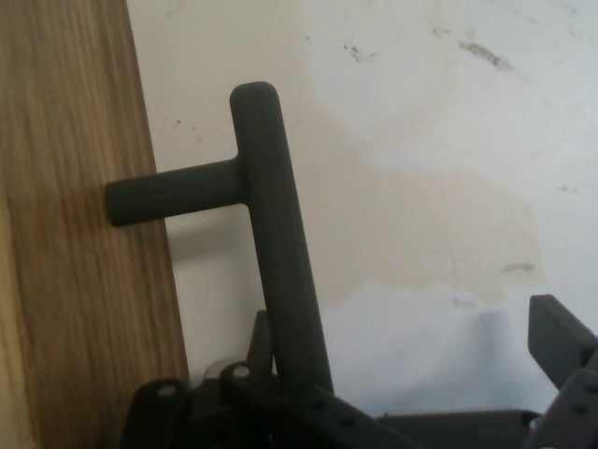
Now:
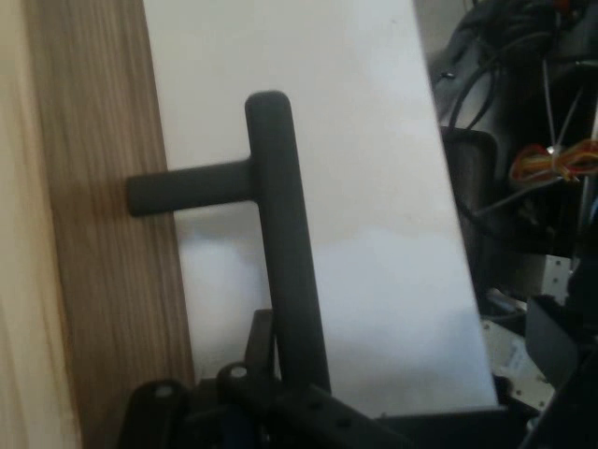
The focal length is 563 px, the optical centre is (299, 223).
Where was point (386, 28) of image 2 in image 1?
out of view
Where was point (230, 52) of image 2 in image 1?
out of view
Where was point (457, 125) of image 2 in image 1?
out of view
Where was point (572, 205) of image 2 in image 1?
out of view
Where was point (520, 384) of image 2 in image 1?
out of view
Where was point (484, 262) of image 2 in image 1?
out of view
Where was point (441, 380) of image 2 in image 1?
out of view
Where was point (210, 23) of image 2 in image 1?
out of view
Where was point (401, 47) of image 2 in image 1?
out of view
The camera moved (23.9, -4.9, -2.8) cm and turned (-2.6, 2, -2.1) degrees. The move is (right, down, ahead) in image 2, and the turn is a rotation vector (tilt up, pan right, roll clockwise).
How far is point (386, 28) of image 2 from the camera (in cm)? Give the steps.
In image 1: out of view, so can't triangulate
Estimated depth: about 25.1 cm
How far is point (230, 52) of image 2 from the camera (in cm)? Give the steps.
In image 1: out of view, so can't triangulate
Estimated depth: about 25.3 cm
